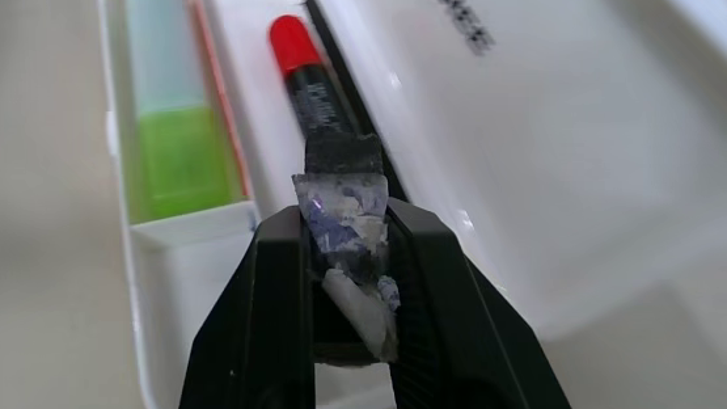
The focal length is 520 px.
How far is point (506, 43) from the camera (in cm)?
11.1
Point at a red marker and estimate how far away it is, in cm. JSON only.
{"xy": [321, 112], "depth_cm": 16.0}
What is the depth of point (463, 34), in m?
0.126
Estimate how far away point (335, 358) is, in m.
0.083
